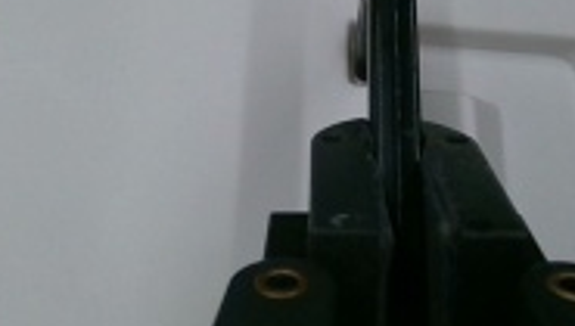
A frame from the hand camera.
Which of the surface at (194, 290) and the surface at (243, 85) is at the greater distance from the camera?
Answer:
The farther one is the surface at (243, 85).
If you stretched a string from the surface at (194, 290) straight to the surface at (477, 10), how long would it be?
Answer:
It's about 9 cm.
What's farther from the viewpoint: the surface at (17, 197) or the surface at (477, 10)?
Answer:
I'd go with the surface at (477, 10).
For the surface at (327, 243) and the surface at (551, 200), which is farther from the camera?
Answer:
The surface at (551, 200), it's more distant.
